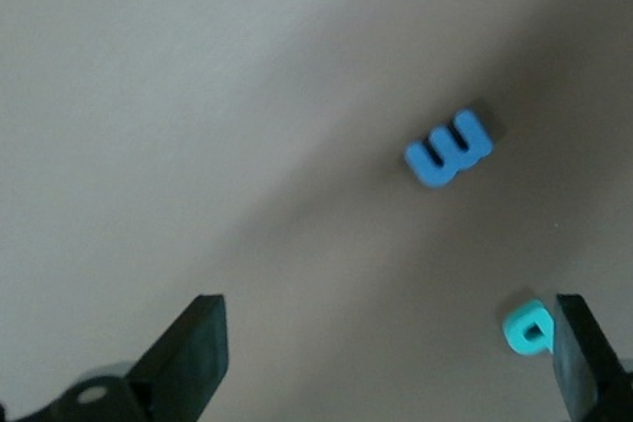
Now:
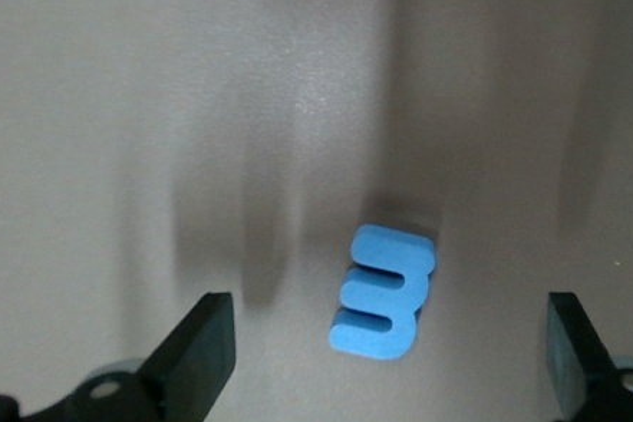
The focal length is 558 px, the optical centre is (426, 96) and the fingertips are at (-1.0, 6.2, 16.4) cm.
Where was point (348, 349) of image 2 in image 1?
[410, 162]
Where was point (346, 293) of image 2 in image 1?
[433, 133]
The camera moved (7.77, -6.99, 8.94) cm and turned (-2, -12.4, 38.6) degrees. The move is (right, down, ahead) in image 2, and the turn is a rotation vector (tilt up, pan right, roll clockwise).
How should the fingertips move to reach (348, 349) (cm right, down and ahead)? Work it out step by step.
Match in image 1: (410, 162)
Lens distortion: small
Corrected for the turn = (410, 162) rotated by (2, 12.4, -38.6) degrees = (562, 101)
Disparity in y = 101 - 349 = -248 px
Pixels from centre = 101 - 96 = 5 px
Depth = (focal length · move down - pixels from centre · move ahead) / disparity = (558 · (-6.99) - 5 · 8.94) / (-248) = (-3900.42 - 44.7) / (-248) = -3945.12 / (-248) = 15.9 cm
Right of the camera = (x - centre x) · depth / focal length = (348 - 426) · 15.9 / 558 = -2.2 cm
Down from the camera = (y - centre y) · depth / focal length = (349 - 96) · 15.9 / 558 = 7.2 cm
Offset = (right, down, depth) - fingertips = (-2.2, 7.2, 15.9) - (-1.0, 6.2, 16.4) = (-1.2, 1.0, -0.5) cm
Is that point where the fingertips would close? yes
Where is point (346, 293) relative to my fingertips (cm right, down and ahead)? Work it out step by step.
Match in image 1: (433, 133)
Lens distortion: small
Corrected for the turn = (433, 133) rotated by (2, 12.4, -38.6) degrees = (563, 63)
Disparity in y = 63 - 293 = -230 px
Pixels from centre = 63 - 96 = -33 px
Depth = (focal length · move down - pixels from centre · move ahead) / disparity = (558 · (-6.99) - (-33) · 8.94) / (-230) = (-3900.42 - (-295.02)) / (-230) = -3605.4 / (-230) = 15.7 cm
Right of the camera = (x - centre x) · depth / focal length = (346 - 426) · 15.7 / 558 = -2.3 cm
Down from the camera = (y - centre y) · depth / focal length = (293 - 96) · 15.7 / 558 = 5.5 cm
Offset = (right, down, depth) - fingertips = (-2.3, 5.5, 15.7) - (-1.0, 6.2, 16.4) = (-1.3, -0.7, -0.7) cm
Is that point where the fingertips would close? yes
